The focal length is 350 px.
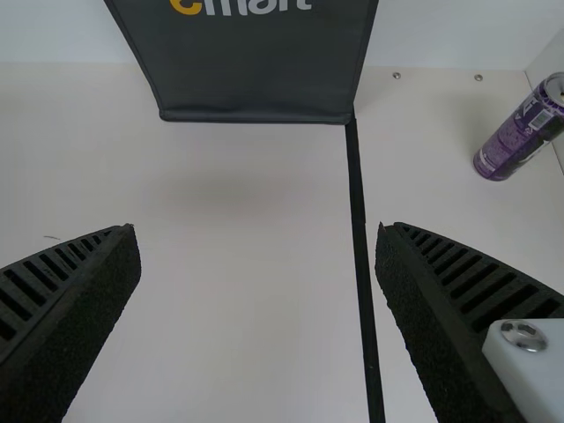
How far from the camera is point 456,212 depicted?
0.481 metres

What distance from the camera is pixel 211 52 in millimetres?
434

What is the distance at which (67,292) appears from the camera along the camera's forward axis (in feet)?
0.259

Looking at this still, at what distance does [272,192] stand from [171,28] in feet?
0.782

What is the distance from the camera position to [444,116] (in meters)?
0.554

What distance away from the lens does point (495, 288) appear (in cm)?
7.9

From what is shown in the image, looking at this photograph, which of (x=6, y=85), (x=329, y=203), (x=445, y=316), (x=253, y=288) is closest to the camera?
(x=445, y=316)

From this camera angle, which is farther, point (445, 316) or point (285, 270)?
point (285, 270)

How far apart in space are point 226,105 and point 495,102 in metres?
0.440

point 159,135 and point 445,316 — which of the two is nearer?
point 445,316

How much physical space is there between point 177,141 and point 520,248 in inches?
20.02

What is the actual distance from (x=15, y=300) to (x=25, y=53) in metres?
0.693

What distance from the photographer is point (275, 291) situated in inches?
17.03

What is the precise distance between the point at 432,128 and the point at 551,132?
0.170 metres

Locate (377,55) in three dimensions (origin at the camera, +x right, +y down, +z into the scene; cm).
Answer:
(16.0, -26.2, 58.2)

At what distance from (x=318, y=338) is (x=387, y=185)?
0.235 metres

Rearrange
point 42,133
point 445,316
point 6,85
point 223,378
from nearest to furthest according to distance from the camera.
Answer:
1. point 445,316
2. point 223,378
3. point 42,133
4. point 6,85

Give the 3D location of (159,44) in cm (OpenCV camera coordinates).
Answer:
(-15.1, -20.5, 42.3)

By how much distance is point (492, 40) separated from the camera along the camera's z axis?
551 mm

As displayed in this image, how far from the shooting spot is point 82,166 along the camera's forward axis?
1.660 ft

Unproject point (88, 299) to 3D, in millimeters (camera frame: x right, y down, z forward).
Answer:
(-47, 21, 82)

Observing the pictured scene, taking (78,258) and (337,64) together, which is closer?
(78,258)

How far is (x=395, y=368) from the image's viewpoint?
396 millimetres
